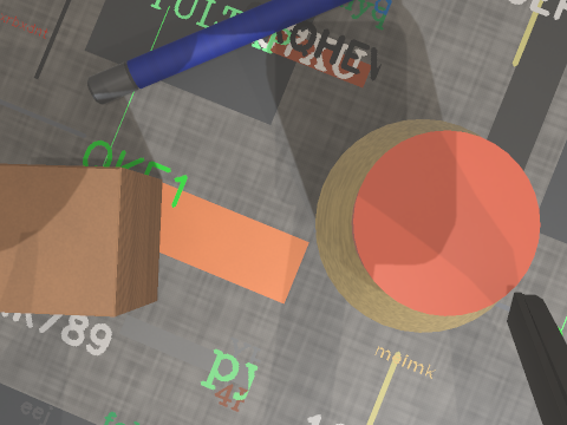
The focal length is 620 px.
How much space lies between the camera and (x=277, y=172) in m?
0.195

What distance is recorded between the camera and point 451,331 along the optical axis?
18.9 cm

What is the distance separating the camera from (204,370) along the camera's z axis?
19.5 centimetres

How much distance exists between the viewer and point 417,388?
0.189 m

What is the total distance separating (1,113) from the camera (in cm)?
20.4

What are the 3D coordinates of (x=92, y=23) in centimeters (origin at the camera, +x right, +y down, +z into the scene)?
(-6.1, -6.1, 20.2)

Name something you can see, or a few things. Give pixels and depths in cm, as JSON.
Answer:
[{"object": "pen", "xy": [203, 46], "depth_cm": 18.9}, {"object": "bottle", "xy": [425, 224], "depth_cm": 9.9}, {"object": "block", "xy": [64, 240], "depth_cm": 16.1}]

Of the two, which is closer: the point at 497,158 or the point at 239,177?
the point at 497,158

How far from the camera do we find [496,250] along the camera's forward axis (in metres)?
0.098

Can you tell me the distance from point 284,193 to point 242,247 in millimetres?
21

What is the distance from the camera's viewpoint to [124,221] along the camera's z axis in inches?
6.47

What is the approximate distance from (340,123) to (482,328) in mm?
78

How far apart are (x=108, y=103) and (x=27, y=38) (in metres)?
0.034

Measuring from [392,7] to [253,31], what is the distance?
4.5 cm

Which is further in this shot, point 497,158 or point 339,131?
point 339,131

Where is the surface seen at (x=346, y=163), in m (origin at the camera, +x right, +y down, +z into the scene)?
(0.013, -0.010, 0.125)

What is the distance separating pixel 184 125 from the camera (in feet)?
0.651
